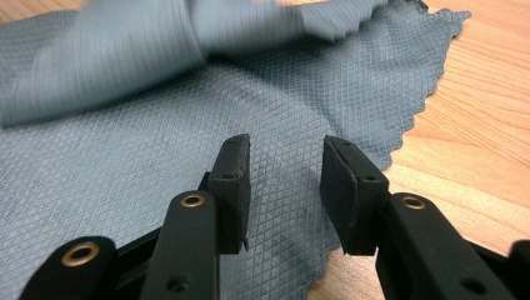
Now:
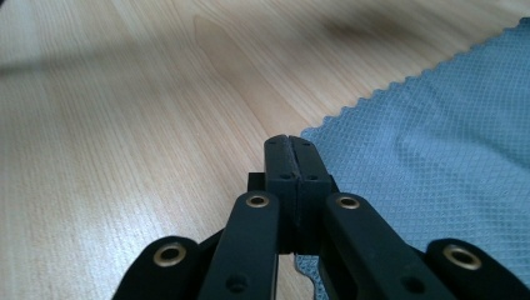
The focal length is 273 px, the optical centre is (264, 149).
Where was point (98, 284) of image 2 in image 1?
out of view
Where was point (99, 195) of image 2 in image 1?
out of view
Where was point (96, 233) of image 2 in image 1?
out of view
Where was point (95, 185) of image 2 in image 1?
out of view
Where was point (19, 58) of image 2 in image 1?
out of view
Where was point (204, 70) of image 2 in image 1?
out of view
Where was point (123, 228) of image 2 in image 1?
out of view
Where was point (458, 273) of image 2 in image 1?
on the gripper
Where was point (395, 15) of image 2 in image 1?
out of view
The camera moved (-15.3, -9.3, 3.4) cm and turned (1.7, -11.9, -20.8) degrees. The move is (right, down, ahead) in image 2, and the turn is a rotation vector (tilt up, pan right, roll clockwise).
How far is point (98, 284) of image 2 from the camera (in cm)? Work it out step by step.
In image 1: out of view, so can't triangulate
Depth ≈ 10.5 cm
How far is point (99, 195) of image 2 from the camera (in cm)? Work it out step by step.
In image 1: out of view, so can't triangulate
Depth ≈ 12.4 cm
